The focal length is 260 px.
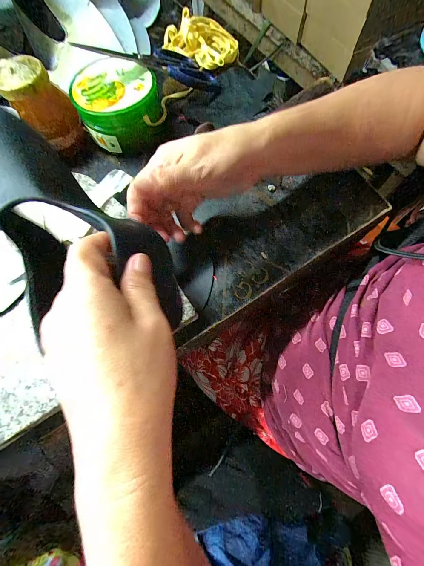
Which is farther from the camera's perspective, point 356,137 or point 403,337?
point 356,137

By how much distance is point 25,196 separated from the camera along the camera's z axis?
0.181 metres

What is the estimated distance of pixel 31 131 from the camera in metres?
0.217

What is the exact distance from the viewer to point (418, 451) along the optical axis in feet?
0.505

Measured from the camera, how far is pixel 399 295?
0.239m

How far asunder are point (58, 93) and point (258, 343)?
16.67 inches

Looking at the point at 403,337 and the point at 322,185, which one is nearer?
the point at 403,337

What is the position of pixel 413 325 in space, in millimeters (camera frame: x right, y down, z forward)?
(168, 35, 215)

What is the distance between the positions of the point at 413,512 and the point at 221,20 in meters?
1.594

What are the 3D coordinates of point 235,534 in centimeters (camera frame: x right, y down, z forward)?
(2.8, 29.9, 30.6)

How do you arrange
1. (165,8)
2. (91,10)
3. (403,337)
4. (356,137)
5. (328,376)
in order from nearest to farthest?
(403,337)
(356,137)
(328,376)
(91,10)
(165,8)

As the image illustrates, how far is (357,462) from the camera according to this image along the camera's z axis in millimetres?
193

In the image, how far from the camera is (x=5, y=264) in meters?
0.265

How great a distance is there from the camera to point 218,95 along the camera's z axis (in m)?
0.364

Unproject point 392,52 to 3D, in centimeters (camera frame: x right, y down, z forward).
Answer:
(34.9, -44.5, 49.7)

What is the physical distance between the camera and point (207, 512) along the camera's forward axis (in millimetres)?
342

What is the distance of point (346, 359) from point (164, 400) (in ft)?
0.680

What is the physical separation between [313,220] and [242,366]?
0.231 m

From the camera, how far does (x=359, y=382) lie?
0.234 meters

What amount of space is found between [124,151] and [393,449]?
0.405m

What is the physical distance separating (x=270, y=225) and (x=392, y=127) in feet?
0.475

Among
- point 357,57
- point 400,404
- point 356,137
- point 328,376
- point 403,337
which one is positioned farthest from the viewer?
point 357,57

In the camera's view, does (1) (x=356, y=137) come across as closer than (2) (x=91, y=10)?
Yes
